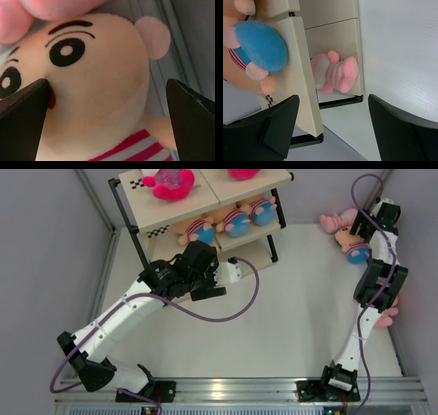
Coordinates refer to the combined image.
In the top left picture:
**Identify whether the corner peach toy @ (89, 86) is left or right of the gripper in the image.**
left

